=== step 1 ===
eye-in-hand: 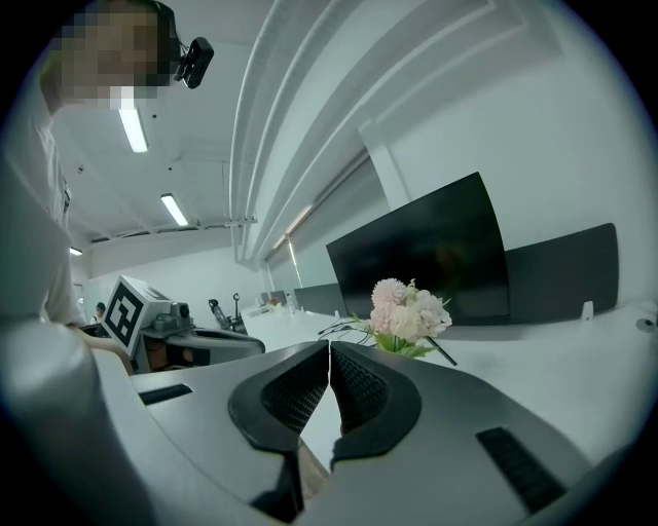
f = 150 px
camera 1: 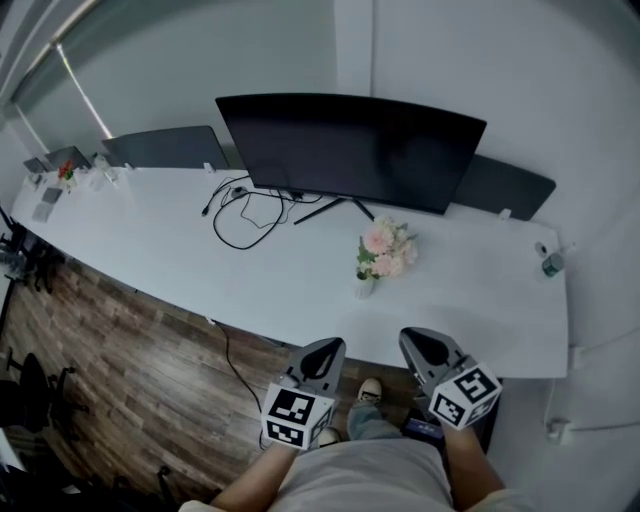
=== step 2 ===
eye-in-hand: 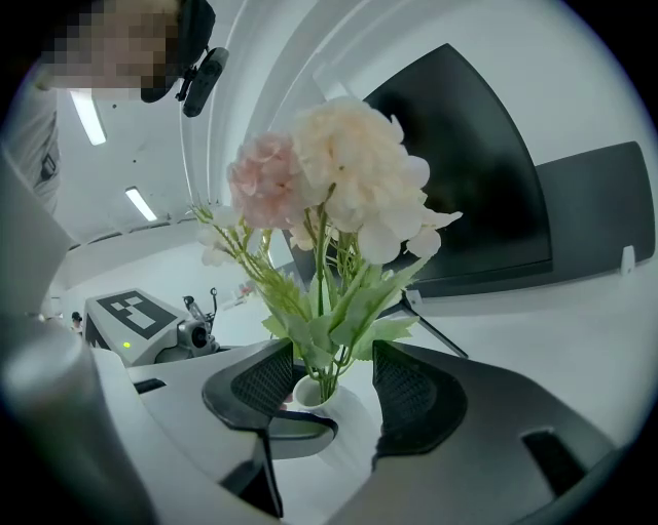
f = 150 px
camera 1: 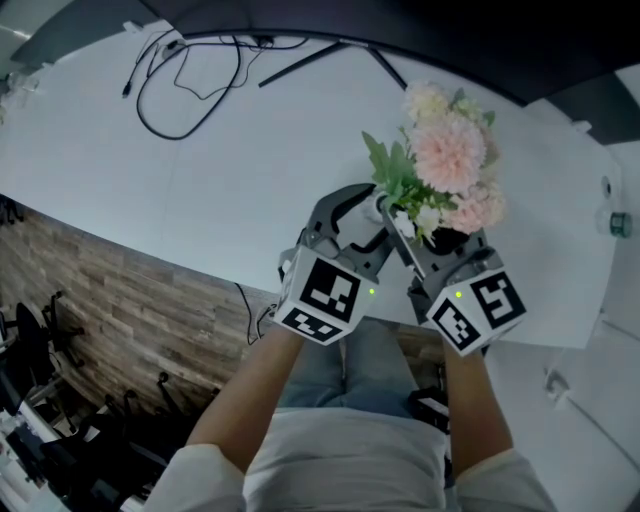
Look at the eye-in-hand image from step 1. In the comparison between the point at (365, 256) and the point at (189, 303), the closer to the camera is the point at (365, 256).
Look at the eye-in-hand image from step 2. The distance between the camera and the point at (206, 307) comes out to 2.613 meters.
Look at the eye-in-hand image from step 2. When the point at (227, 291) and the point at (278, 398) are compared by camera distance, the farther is the point at (227, 291).
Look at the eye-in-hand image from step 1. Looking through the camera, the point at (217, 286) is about 2.998 meters away.
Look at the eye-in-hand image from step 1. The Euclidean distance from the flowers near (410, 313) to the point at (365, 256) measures 0.369 meters.
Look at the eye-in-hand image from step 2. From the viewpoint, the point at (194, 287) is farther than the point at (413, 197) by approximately 2.537 meters.
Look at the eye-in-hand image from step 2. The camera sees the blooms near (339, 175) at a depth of 0.069 meters.
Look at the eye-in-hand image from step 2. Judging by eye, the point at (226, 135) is 0.803 meters from the camera.
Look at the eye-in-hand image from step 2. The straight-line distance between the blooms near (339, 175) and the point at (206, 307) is 3.724 meters.
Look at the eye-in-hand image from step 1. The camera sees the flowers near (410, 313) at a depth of 0.195 meters.
